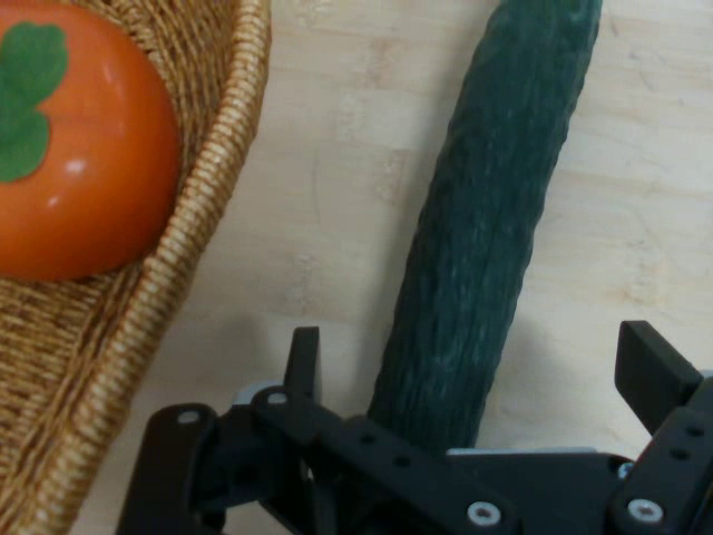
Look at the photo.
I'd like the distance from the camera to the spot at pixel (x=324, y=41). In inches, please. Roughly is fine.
10
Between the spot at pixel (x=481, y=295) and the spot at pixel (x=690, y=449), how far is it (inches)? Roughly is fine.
4
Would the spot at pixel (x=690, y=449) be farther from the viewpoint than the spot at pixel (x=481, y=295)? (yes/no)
no
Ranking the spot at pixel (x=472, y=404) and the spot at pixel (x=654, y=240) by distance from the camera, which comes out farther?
spot at pixel (x=654, y=240)
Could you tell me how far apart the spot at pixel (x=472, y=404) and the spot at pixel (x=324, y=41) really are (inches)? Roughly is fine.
6
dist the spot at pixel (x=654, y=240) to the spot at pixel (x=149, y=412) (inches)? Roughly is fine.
7
